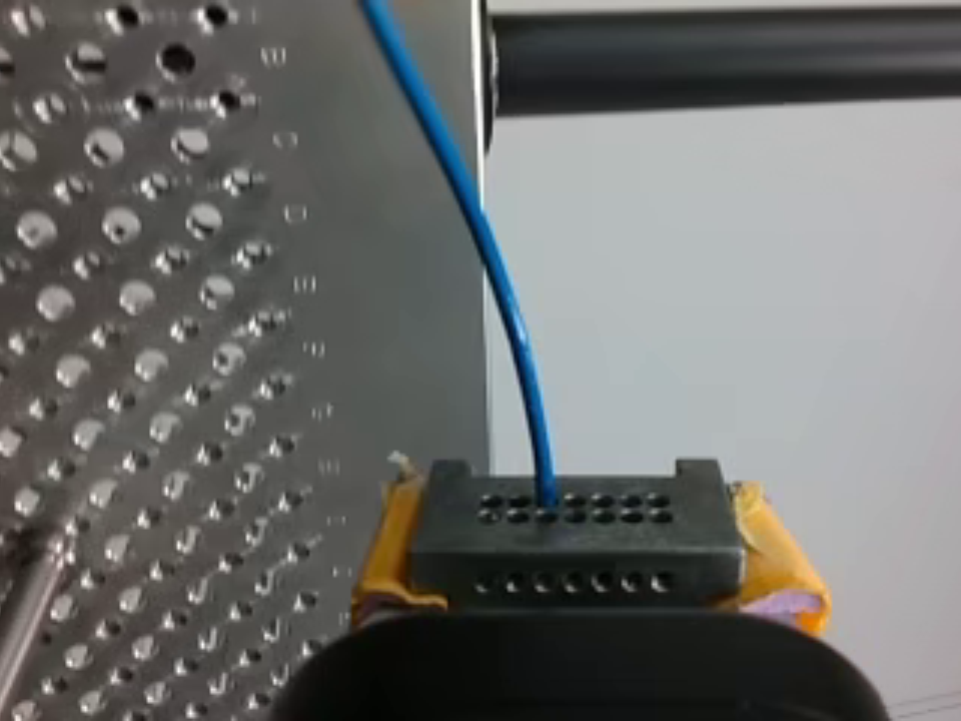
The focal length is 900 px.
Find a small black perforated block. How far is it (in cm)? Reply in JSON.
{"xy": [638, 539], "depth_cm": 10.9}
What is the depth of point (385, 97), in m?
0.231
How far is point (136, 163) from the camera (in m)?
0.226
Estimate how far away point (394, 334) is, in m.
0.261
